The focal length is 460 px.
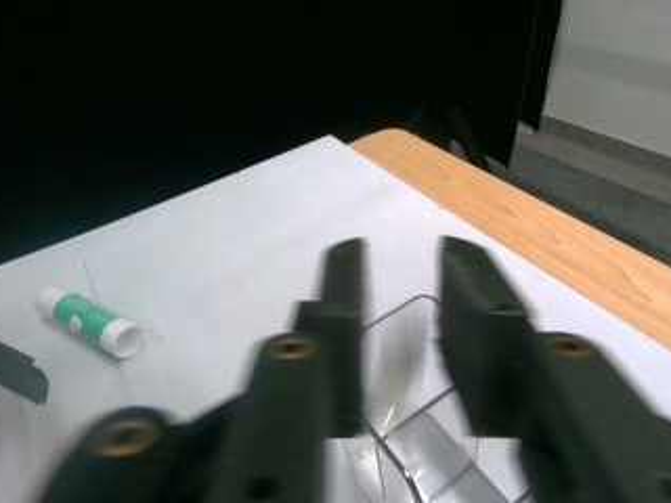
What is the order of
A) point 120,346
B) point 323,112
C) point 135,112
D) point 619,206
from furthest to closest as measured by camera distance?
point 619,206 > point 323,112 > point 135,112 > point 120,346

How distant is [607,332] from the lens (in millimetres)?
296

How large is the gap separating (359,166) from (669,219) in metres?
1.301

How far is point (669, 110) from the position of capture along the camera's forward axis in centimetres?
134.4

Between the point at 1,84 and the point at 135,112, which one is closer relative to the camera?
the point at 1,84

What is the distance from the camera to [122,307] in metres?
0.378

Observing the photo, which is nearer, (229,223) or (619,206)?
(229,223)

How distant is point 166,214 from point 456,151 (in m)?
1.180

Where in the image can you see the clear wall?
(412, 346)

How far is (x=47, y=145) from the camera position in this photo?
2.641 ft

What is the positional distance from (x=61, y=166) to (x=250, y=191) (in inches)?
21.07

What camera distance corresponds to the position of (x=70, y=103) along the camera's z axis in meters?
0.797

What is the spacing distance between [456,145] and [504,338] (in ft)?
4.817

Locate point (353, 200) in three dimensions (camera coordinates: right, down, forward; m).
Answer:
(0.018, -0.051, 0.451)

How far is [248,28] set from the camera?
0.935m

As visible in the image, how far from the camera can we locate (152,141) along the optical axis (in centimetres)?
91.3

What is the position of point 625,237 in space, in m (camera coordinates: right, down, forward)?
(0.860, -0.040, 1.295)

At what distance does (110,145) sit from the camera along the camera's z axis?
86.8 cm
